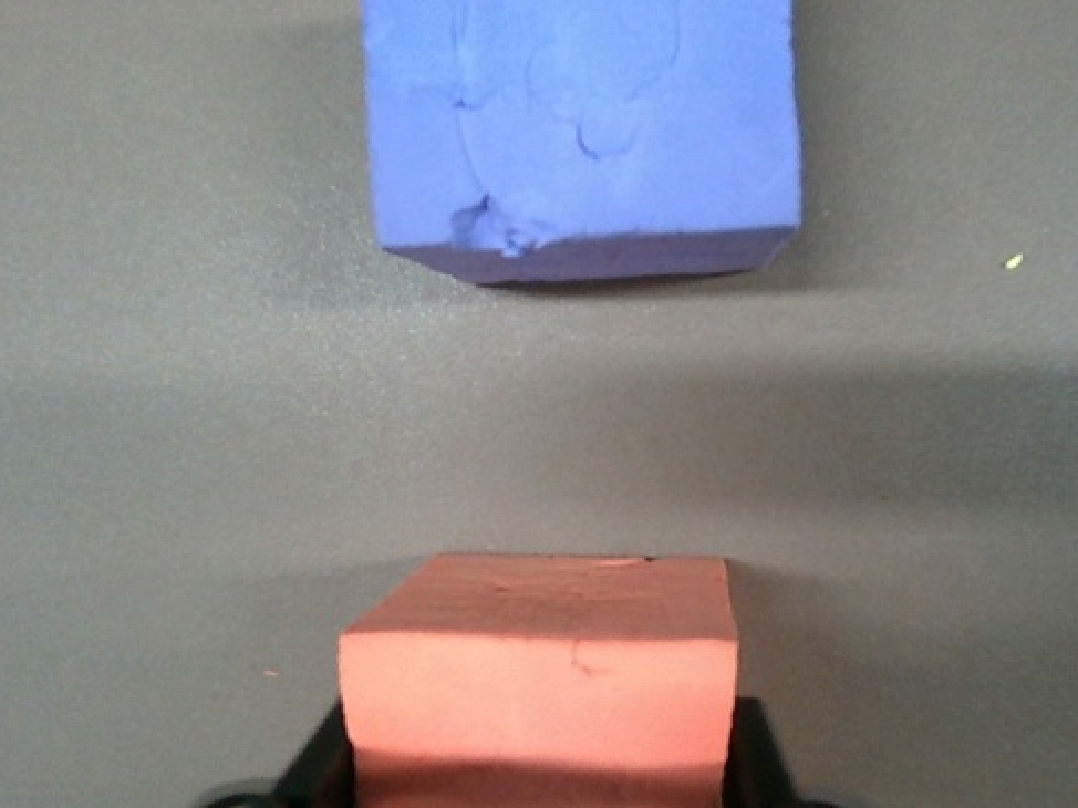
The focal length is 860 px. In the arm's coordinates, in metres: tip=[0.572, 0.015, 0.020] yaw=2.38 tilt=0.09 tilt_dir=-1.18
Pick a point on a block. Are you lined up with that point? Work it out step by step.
Block: pixel (581, 63)
Spot straight below the gripper: (550, 767)
Gap right in the picture ≈ 0.013 m
Gap up in the picture ≈ 0.118 m
Picture right, in the arm's axes = (cos(yaw), sin(yaw)) = (cos(2.38), sin(2.38)) = (-0.724, 0.690)
Picture up, in the arm's axes = (-sin(yaw), cos(yaw)) = (-0.690, -0.724)
Move = gap right × picture right + gap up × picture up = 0.013 × (-0.724, 0.690) + 0.118 × (-0.690, -0.724) = (-0.091, -0.076) m
Target = tip + move = (0.572, 0.015) + (-0.091, -0.076) = (0.481, -0.061) m
Length of the move = √((-0.091)² + (-0.076)²) = 0.119 m
Lined up (within 0.02 m)? 0.119 ≥ 0.02, so no
